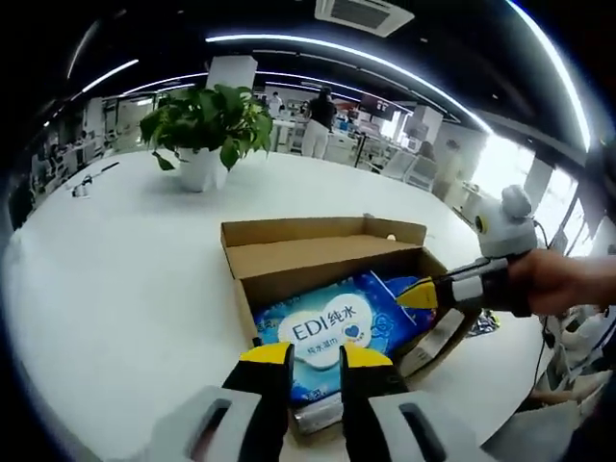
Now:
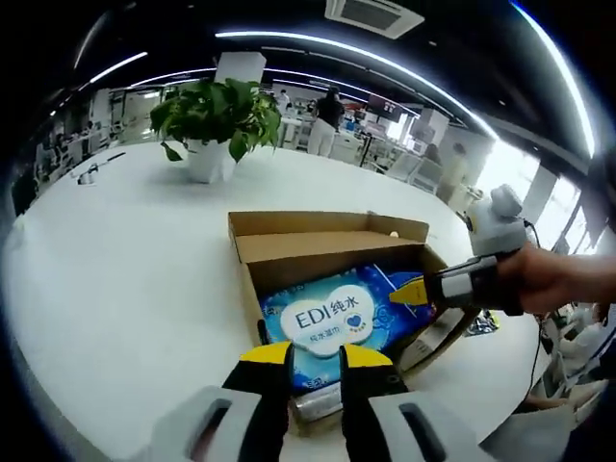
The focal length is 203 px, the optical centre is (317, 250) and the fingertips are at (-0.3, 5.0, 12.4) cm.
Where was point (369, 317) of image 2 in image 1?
[367, 327]
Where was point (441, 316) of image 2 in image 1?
[441, 320]
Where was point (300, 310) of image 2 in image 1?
[297, 322]
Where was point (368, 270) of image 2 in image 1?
[365, 278]
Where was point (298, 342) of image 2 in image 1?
[296, 354]
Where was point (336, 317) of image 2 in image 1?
[333, 328]
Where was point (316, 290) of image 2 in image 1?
[312, 301]
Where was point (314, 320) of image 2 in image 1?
[311, 332]
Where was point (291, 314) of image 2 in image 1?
[288, 326]
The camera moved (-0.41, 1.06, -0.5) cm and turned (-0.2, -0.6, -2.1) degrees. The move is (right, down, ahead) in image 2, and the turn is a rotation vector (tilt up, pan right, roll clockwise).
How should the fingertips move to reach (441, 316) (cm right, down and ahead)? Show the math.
In image 1: (441, 320)
Lens distortion: too large to triangulate
Depth ≈ 22.5 cm
Right of the camera ≈ 16.6 cm
Down from the camera ≈ 8.8 cm
Offset = (right, down, depth) − fingertips = (16.6, 8.8, 22.5) − (-0.3, 5.0, 12.4) = (16.9, 3.8, 10.1) cm
Is that point where the fingertips would close? no
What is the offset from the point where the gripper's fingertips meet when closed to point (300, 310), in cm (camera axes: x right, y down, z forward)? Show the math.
In image 1: (297, 322)
Lens distortion: too large to triangulate
Depth ≈ 21.6 cm
Right of the camera ≈ -1.8 cm
Down from the camera ≈ 6.6 cm
Offset = (right, down, depth) − fingertips = (-1.8, 6.6, 21.6) − (-0.3, 5.0, 12.4) = (-1.5, 1.6, 9.2) cm
Is that point where the fingertips would close? no
